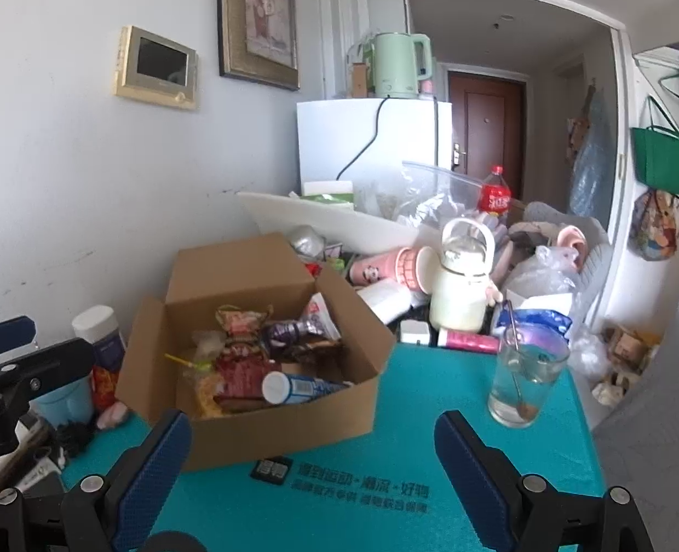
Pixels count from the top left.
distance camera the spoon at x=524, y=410 13.0in
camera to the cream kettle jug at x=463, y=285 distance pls 19.7in
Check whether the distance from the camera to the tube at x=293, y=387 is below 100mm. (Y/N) N
